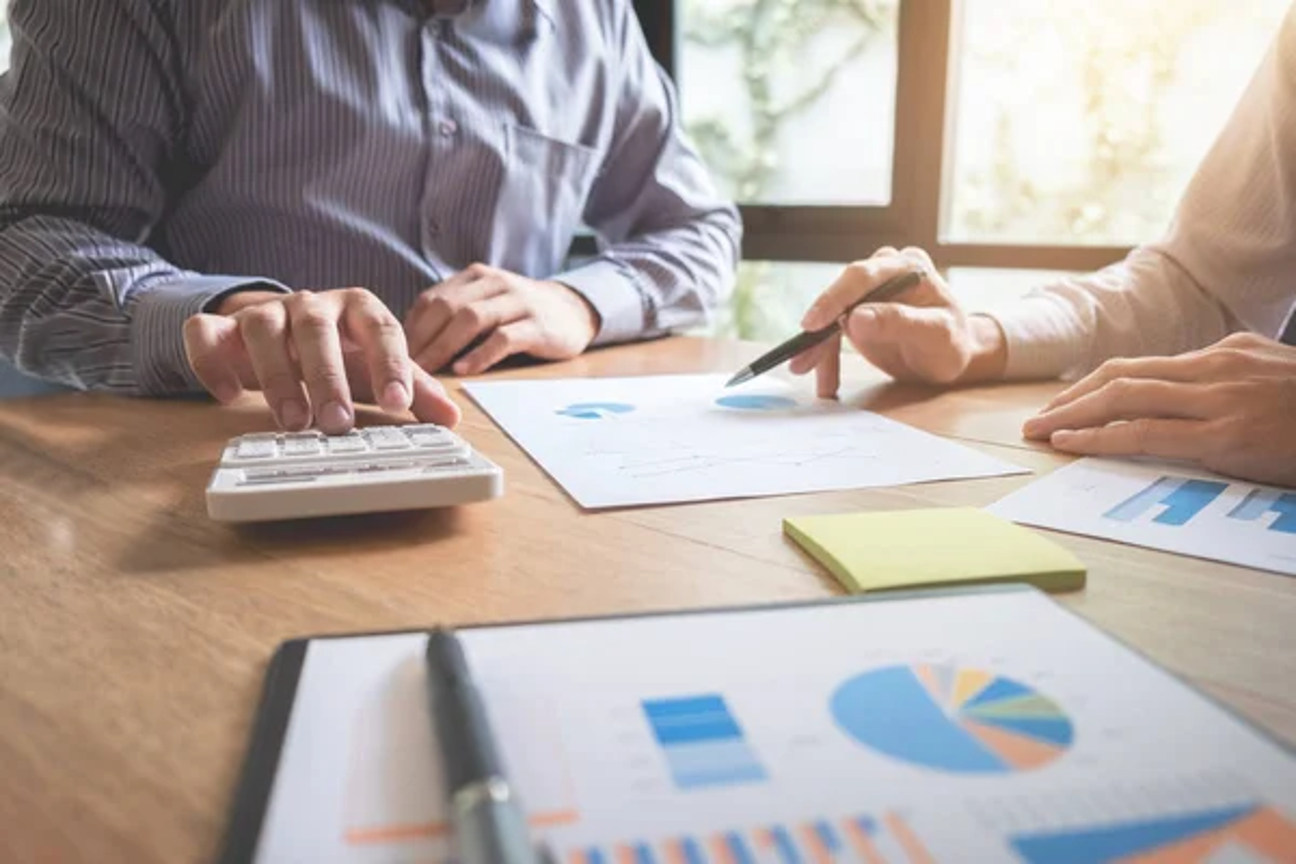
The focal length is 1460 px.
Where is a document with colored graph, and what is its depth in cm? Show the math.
Location: (711, 441)
Opposite edges: (469, 394), (1022, 471)
Apparent span = sqrt((1022 - 469)^2 + (471 - 394)^2) = 558 px
Actual span: about 26.0 cm
Depth = focal length * actual span / apparent span = 1460 * 26.0 / 558 = 68.0 cm
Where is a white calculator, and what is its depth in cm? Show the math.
Location: (348, 474)
Opposite edges: (208, 484), (497, 467)
Apparent span = sqrt((497 - 208)^2 + (484 - 467)^2) = 289 px
Actual span: about 11.2 cm
Depth = focal length * actual span / apparent span = 1460 * 11.2 / 289 = 56.6 cm
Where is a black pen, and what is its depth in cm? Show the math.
Location: (826, 331)
Opposite edges: (724, 385), (921, 271)
Apparent span = sqrt((921 - 724)^2 + (385 - 271)^2) = 228 px
Actual span: about 12.4 cm
Depth = focal length * actual span / apparent span = 1460 * 12.4 / 228 = 79.4 cm
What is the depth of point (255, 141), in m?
0.93
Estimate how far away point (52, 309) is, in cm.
83.4
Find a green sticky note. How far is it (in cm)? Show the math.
Location: (934, 549)
Opposite edges: (785, 532), (1083, 564)
Apparent span = sqrt((1083 - 785)^2 + (564 - 532)^2) = 300 px
Actual span: about 10.8 cm
Depth = focal length * actual span / apparent span = 1460 * 10.8 / 300 = 52.6 cm
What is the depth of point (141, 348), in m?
0.79
